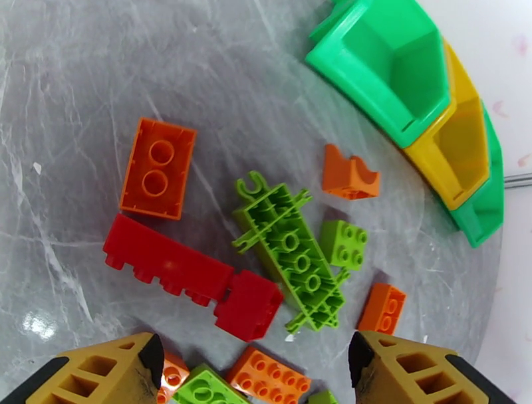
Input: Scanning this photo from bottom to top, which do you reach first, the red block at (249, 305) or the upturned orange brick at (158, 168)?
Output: The red block
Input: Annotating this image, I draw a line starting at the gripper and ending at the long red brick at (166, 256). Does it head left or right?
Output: Left
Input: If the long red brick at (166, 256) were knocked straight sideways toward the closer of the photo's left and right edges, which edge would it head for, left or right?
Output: Left
